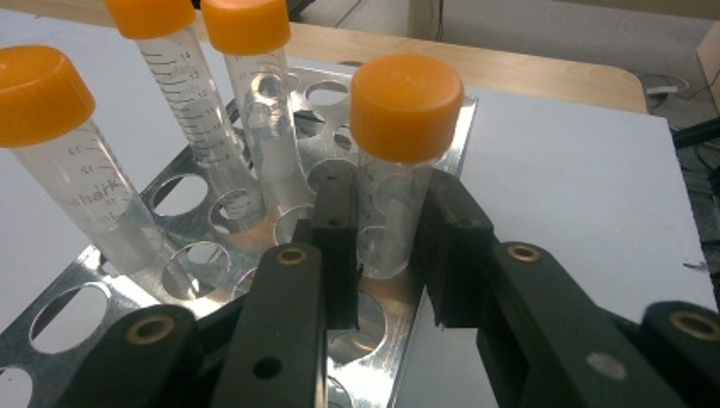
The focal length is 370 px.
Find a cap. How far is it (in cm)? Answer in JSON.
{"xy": [46, 97], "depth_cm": 7.1}
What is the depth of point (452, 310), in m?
0.082
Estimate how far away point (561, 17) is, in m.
1.838
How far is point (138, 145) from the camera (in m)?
0.256
